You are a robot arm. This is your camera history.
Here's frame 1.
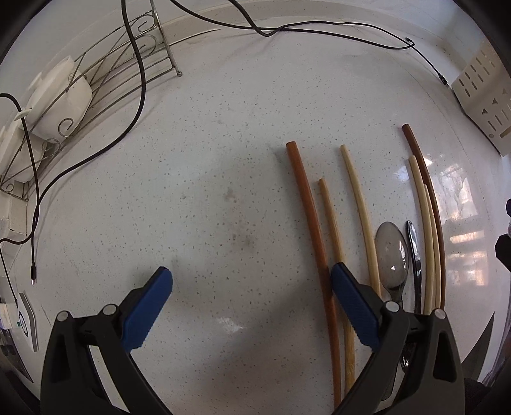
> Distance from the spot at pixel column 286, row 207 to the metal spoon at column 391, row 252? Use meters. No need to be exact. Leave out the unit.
0.08
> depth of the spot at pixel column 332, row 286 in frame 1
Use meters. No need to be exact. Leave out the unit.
0.11
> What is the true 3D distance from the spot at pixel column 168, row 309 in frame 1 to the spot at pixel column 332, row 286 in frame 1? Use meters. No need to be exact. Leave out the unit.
0.11
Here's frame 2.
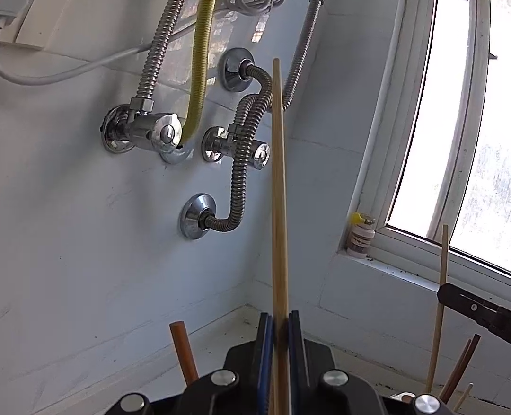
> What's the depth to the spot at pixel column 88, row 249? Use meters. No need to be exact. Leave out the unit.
0.26
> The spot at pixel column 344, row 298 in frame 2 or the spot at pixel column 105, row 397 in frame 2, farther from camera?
spot at pixel column 344, row 298 in frame 2
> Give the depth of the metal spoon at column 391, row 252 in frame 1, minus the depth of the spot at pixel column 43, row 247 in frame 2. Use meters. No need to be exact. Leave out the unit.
-0.10
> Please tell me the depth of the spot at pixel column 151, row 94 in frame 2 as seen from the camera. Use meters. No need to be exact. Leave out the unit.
0.24
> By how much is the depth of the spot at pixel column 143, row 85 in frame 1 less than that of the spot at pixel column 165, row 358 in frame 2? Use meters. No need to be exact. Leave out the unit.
0.27
